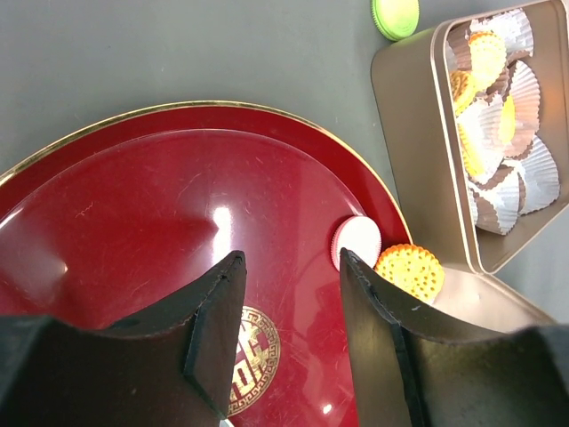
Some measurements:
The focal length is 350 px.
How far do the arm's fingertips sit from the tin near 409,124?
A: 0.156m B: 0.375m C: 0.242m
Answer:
A
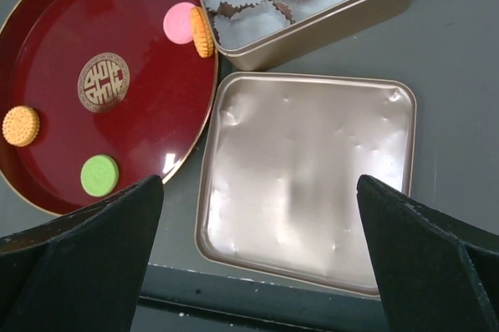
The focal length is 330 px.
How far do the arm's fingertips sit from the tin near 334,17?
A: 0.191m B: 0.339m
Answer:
A
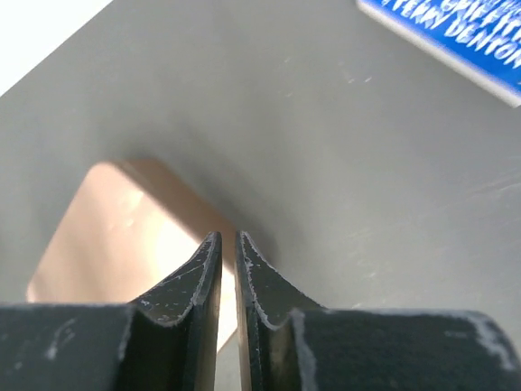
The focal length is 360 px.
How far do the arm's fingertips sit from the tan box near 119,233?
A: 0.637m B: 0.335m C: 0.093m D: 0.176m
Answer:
D
